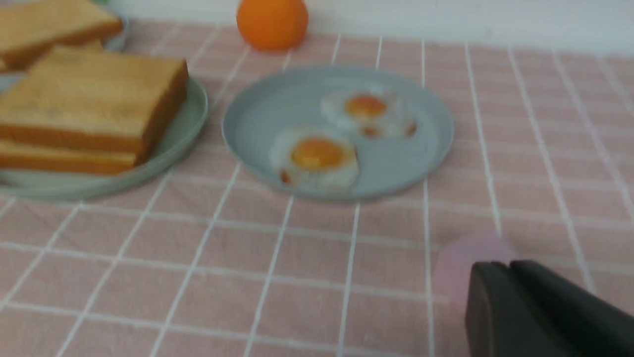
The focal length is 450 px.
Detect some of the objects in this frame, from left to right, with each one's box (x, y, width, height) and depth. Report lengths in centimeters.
gray round plate: [0, 76, 209, 124]; 36.9 cm
toasted bread slice: [0, 0, 123, 70]; 44.0 cm
toasted bread slice: [0, 47, 189, 111]; 33.1 cm
toasted bread slice: [0, 140, 139, 35]; 32.4 cm
gray round plate: [222, 67, 232, 134]; 38.3 cm
orange fruit: [236, 0, 73, 51]; 46.2 cm
fried egg: [269, 126, 91, 64]; 33.8 cm
fried egg: [321, 90, 96, 49]; 38.8 cm
pink object: [432, 231, 85, 83]; 23.7 cm

